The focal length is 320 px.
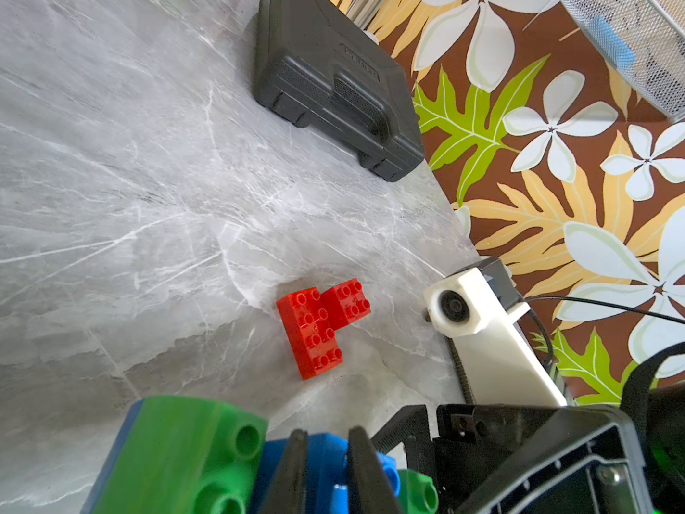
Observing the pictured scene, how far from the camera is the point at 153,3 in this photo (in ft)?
1.018

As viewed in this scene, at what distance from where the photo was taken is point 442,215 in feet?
1.834

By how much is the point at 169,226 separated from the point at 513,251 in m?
0.589

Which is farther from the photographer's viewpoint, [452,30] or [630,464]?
[452,30]

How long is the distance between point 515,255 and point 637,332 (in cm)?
20.2

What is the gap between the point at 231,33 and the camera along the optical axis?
374mm

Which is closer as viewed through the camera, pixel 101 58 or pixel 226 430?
pixel 226 430

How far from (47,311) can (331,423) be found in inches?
7.93

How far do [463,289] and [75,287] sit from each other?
22.3 centimetres

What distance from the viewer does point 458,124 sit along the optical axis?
623 millimetres

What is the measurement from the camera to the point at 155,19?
30.3 centimetres

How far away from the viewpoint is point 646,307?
523mm

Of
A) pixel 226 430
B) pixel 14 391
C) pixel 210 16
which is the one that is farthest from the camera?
pixel 210 16

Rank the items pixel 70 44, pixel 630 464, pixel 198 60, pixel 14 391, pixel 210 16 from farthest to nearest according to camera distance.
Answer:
pixel 210 16, pixel 198 60, pixel 70 44, pixel 14 391, pixel 630 464

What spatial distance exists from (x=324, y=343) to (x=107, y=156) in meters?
0.205

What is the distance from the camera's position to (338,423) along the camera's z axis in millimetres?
262

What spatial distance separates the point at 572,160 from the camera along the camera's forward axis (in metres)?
0.535

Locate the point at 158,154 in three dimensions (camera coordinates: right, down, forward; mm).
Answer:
(-145, -75, 248)

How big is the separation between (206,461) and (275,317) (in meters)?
0.179

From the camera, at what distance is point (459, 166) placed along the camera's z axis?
63.9cm

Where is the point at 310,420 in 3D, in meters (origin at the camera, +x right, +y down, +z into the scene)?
(-0.026, 0.118, 0.245)

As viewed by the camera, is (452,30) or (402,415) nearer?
(402,415)

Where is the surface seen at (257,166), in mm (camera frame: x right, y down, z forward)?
(-85, -83, 316)
